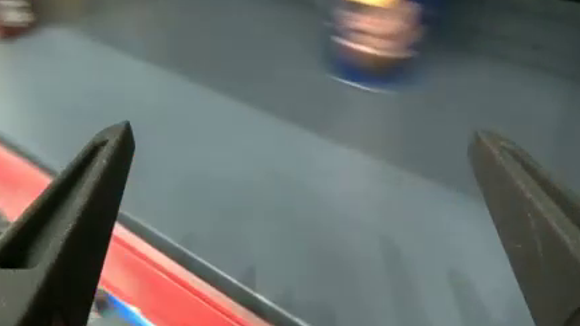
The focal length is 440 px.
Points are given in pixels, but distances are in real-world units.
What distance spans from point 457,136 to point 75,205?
28.0 cm

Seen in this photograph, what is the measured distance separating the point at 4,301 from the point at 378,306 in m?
0.19

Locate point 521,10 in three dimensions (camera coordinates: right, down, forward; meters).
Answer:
(0.189, -0.124, 0.358)

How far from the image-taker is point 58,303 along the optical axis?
0.252 ft

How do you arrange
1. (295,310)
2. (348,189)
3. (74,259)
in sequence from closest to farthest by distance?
(74,259) < (295,310) < (348,189)

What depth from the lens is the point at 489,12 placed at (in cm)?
37.1

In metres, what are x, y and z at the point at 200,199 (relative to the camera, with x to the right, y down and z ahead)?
(-0.055, 0.022, 0.268)

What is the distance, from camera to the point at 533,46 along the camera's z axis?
0.37m

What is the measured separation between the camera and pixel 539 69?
372 millimetres

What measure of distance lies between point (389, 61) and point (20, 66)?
1.005 ft

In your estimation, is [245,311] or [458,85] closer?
[245,311]

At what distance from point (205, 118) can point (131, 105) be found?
61 mm

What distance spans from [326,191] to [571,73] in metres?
0.25

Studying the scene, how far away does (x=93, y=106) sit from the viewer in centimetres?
32.7

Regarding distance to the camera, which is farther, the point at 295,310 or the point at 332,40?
the point at 332,40

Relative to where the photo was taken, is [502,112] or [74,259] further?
[502,112]

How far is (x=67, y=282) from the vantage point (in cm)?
8.0

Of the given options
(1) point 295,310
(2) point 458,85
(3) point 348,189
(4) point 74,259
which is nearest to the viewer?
(4) point 74,259

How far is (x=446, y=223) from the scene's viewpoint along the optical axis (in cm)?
26.1

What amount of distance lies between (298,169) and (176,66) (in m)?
0.15

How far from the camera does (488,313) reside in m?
0.22

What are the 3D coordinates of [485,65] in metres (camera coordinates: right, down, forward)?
(0.166, -0.083, 0.374)

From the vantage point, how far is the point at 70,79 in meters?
0.35
